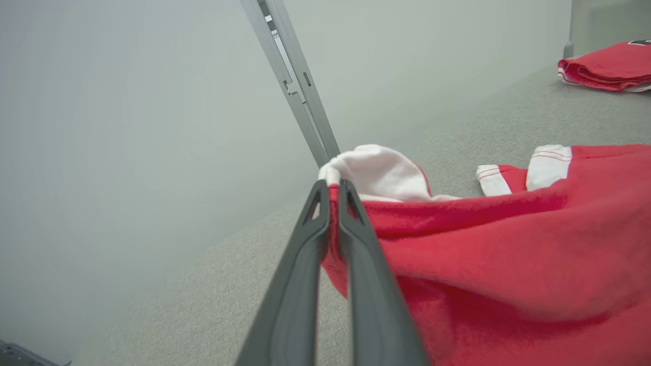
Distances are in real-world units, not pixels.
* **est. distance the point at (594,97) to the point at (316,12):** 21.1 in.
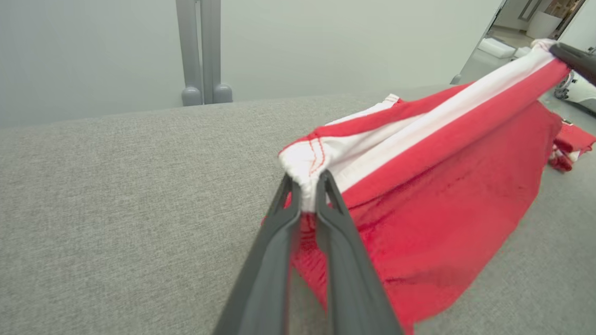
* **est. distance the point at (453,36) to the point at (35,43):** 42.5 in.
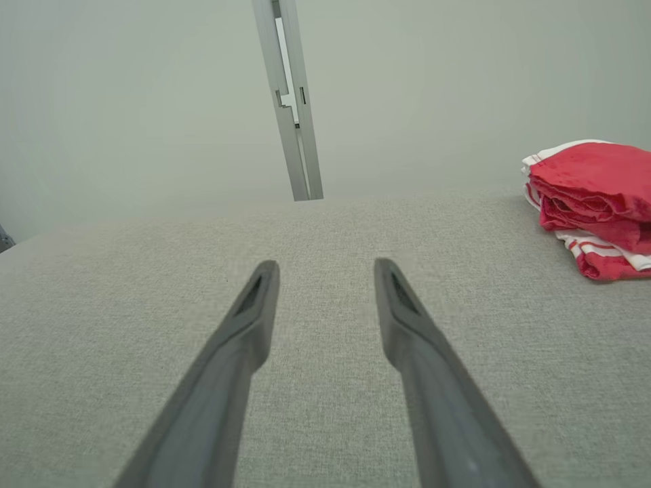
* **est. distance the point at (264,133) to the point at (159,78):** 10.5 in.
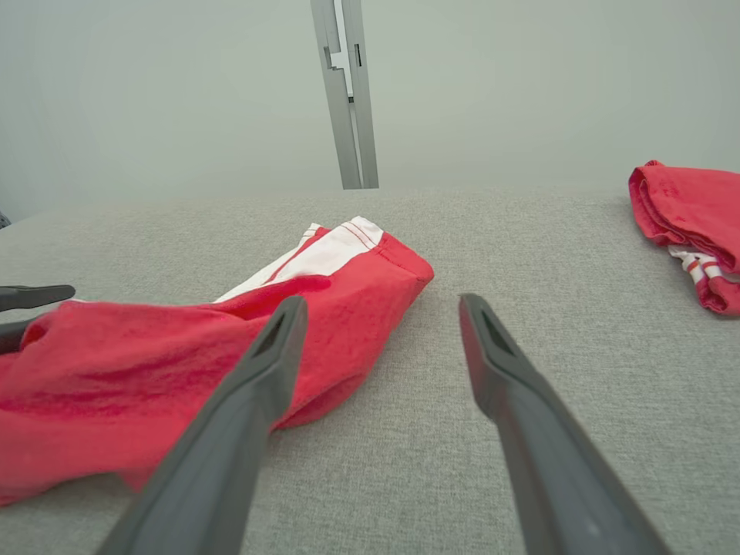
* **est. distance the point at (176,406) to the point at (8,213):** 50.4 in.
